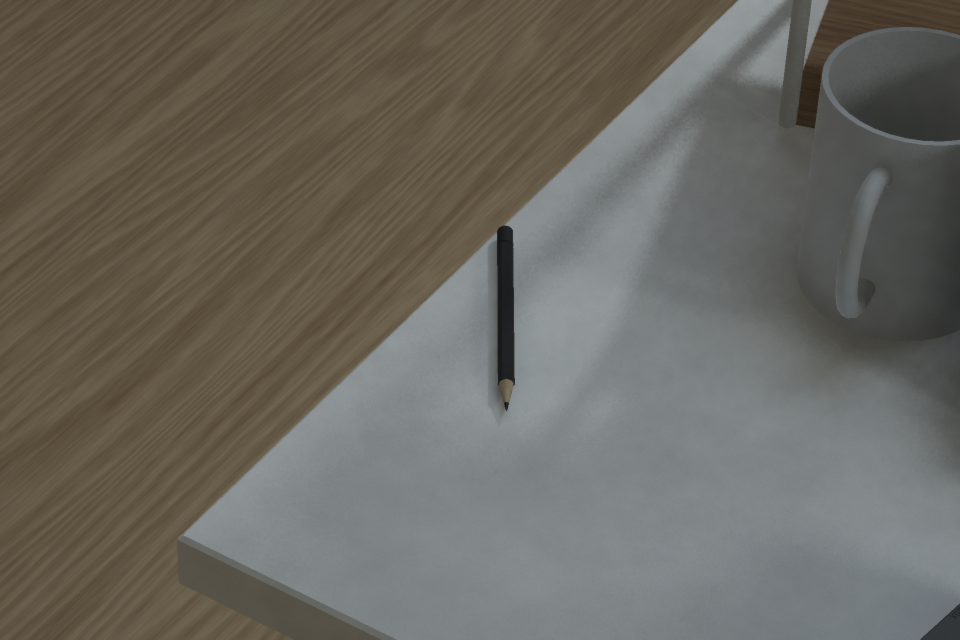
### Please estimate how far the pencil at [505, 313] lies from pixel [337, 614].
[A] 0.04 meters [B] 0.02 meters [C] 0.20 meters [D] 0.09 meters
[C] 0.20 meters

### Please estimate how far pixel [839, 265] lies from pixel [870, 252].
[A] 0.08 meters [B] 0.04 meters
[B] 0.04 meters

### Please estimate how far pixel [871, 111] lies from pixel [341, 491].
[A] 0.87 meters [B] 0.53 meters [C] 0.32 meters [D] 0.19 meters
[C] 0.32 meters

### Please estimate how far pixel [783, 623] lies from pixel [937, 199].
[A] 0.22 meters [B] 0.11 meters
[A] 0.22 meters

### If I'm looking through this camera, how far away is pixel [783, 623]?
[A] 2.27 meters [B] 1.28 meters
[B] 1.28 meters

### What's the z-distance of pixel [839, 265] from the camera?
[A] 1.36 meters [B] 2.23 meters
[A] 1.36 meters

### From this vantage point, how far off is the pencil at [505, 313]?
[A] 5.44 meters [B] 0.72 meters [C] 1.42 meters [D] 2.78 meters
[C] 1.42 meters

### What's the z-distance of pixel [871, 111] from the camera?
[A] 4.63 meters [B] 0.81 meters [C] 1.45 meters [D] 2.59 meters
[C] 1.45 meters

